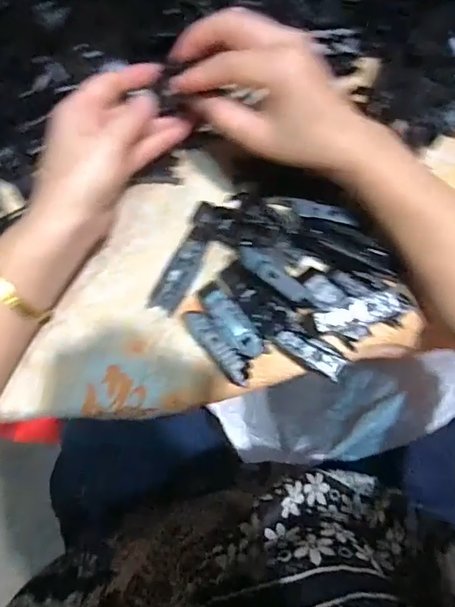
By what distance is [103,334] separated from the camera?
13.56 inches

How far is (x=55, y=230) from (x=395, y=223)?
0.722ft

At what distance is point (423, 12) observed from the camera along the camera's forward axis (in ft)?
1.128

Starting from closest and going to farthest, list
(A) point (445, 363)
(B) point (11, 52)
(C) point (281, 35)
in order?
(C) point (281, 35)
(B) point (11, 52)
(A) point (445, 363)

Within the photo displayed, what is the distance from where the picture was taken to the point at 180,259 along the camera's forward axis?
1.144 feet

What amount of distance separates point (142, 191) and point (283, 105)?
142 millimetres

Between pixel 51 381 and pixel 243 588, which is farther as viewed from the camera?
pixel 51 381

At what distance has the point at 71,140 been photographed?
11.03 inches

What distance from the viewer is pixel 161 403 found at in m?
0.340

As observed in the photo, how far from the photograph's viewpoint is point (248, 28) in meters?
0.260

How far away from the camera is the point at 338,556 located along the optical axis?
285 mm

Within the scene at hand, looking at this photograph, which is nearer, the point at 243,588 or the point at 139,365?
the point at 243,588

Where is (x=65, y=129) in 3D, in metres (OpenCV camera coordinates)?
(-0.099, -0.107, 0.279)

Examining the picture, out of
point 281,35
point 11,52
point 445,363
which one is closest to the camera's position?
point 281,35

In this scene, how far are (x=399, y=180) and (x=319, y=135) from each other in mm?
65

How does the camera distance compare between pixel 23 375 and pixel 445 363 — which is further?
pixel 445 363

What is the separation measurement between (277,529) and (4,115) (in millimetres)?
355

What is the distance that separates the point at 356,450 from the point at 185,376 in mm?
311

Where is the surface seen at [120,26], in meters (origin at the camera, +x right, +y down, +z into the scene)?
(-0.082, -0.214, 0.342)

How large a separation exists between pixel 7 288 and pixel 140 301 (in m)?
0.093

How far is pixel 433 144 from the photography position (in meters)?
0.365

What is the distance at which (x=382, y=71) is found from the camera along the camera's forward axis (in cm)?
36.6

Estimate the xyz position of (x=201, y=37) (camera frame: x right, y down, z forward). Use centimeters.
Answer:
(-1.6, -16.3, 27.2)
